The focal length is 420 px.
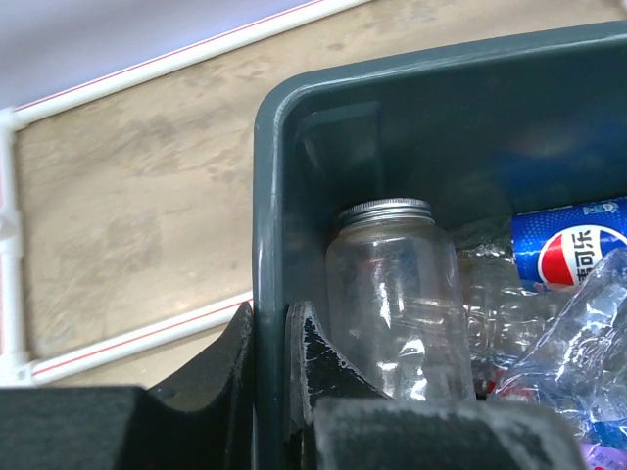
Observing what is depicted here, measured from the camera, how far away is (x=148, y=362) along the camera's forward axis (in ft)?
1.588

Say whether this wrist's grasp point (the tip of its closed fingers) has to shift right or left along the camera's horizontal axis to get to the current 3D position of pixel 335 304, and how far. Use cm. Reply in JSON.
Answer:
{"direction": "right", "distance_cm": 2.2}

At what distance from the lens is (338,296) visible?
8.36 inches

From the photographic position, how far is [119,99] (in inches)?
24.27

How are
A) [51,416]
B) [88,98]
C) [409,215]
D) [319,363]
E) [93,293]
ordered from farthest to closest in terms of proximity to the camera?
[88,98] > [93,293] > [409,215] > [319,363] > [51,416]

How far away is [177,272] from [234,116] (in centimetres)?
23.0

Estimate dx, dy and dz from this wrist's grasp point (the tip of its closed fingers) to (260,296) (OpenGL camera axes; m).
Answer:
(-0.006, 0.006, 0.014)

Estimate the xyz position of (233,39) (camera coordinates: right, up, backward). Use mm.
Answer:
(-116, 284, -609)

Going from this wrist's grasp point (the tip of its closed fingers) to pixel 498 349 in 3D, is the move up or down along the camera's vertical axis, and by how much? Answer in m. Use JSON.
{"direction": "down", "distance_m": 0.041}

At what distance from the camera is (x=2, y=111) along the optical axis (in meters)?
0.601

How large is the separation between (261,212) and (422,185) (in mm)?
120

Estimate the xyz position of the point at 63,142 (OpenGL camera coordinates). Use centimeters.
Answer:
(-36.4, 13.5, -60.2)

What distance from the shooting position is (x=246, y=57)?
0.616 m

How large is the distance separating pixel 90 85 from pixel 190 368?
65.2 cm

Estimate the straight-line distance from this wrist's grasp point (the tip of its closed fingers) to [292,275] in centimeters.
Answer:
1.2

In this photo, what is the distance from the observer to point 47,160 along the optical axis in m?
0.595

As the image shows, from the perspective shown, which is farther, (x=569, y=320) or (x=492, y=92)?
(x=569, y=320)

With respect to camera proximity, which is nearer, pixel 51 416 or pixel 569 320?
pixel 51 416

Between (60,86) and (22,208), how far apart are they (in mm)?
185

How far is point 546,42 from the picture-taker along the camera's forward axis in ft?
0.509

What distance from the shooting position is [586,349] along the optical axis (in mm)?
227

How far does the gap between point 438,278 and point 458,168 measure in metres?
0.059

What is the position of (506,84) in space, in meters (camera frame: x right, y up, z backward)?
(0.076, 0.059, -0.168)

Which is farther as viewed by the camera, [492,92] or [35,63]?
[35,63]

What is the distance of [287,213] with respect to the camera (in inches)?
6.16

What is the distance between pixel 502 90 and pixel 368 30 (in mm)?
496

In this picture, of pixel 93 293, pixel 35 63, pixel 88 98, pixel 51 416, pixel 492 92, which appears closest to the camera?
pixel 51 416
